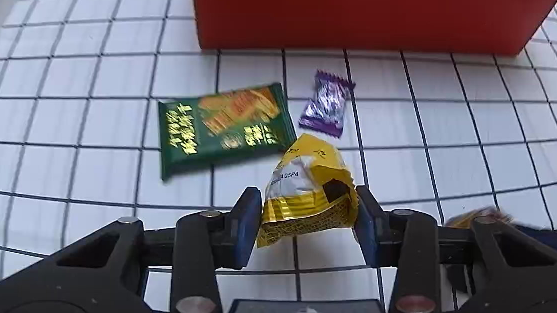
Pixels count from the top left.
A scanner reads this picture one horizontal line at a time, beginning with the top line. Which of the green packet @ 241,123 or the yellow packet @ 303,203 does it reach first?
The green packet.
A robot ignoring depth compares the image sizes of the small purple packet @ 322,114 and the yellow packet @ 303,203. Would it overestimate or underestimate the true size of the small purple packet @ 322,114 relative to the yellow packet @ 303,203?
Underestimate.
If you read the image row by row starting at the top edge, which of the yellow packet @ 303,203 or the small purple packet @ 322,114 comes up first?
The small purple packet.
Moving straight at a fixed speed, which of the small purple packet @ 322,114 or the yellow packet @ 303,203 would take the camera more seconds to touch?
The small purple packet.
